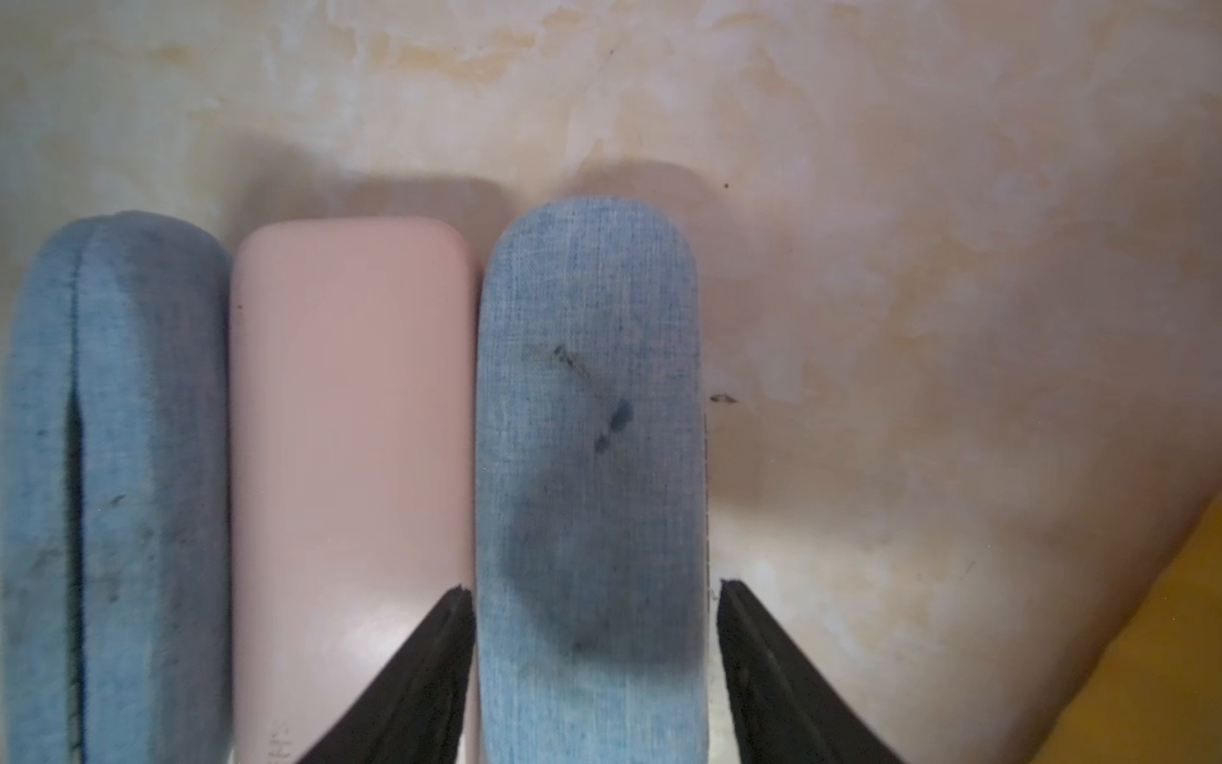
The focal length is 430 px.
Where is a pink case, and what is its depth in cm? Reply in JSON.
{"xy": [354, 295], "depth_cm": 11.8}
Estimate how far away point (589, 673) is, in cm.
10.5
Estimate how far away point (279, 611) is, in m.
0.12
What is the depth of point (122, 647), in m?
0.10
